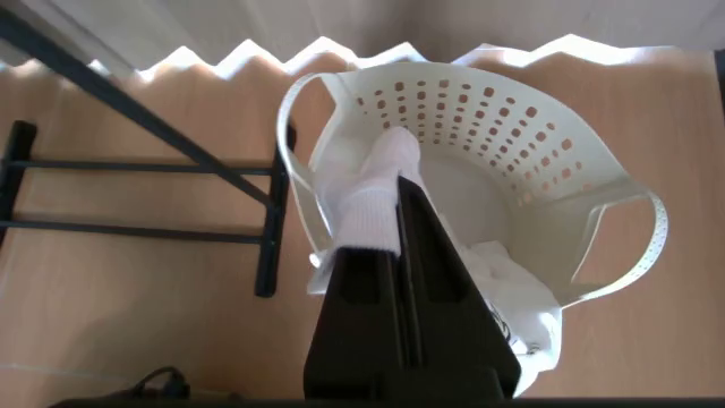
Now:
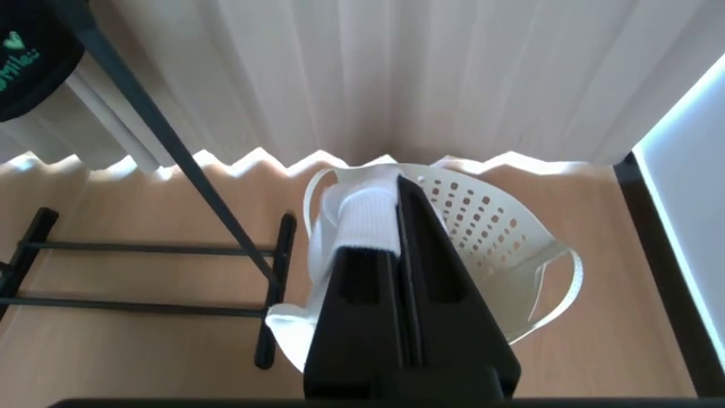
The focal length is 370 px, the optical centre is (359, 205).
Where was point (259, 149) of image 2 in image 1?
[249, 41]
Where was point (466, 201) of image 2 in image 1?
[503, 112]
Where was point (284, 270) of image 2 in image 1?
[283, 192]
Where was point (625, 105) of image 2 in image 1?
out of view
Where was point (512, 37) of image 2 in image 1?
out of view
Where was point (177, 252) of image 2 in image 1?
[166, 170]
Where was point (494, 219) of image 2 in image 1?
[539, 137]
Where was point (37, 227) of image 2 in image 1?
[16, 143]
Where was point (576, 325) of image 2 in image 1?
[625, 260]
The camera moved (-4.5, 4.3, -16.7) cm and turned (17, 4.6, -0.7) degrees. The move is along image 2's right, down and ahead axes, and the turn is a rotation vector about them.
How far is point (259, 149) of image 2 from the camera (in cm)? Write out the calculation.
Same point in image 1: (249, 41)
Lens distortion: small
Without the rotation = (249, 41) rotated by (-17, -4.6, 0.7) degrees = (227, 156)
Disparity in x = 227 - 259 = -32 px
Pixels from centre = 227 - 359 = -132 px
Depth = (focal length * move right - pixels from centre * move ahead) / disparity = (370 * (-4.5) - (-132) * (-16.7)) / (-32) = (-1665 - 2204.4) / (-32) = -3869.4 / (-32) = 120.9 cm
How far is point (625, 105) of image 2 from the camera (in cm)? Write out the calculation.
Same point in image 1: out of view, so can't triangulate
Depth by eye: about 87.8 cm
